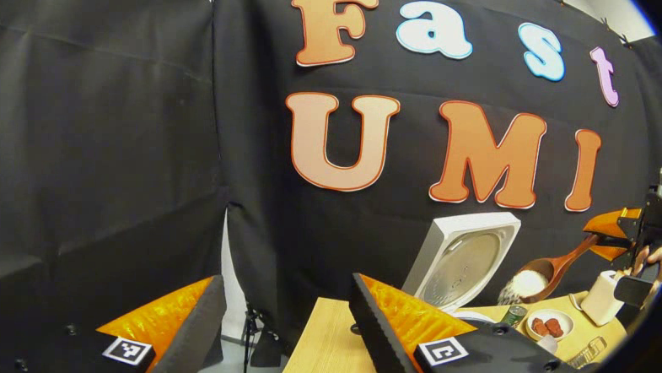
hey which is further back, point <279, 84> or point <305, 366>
point <279, 84>

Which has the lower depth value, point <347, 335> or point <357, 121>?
point <347, 335>

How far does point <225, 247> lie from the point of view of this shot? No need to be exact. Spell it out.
nine hundred seven millimetres

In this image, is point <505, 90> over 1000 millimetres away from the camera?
no

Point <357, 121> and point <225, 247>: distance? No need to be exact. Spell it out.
six hundred seventy-three millimetres

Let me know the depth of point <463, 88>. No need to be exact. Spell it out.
six hundred sixty-three millimetres

